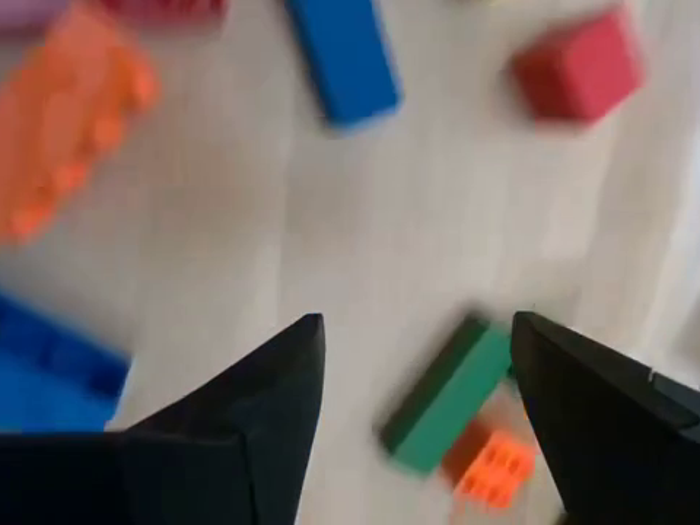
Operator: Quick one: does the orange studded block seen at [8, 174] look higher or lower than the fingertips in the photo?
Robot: higher
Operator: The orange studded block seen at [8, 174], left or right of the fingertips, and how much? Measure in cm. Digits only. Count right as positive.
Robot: -9.9
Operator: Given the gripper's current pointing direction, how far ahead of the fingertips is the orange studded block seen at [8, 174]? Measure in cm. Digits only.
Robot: 1.9
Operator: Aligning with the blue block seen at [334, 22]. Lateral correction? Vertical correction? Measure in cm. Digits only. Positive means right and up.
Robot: -2.1, 7.4
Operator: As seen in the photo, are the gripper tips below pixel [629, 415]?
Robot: no
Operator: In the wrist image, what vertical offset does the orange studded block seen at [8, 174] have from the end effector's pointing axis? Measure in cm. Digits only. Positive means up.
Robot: 3.5
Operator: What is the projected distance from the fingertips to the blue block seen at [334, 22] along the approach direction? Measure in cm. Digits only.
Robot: 6.6
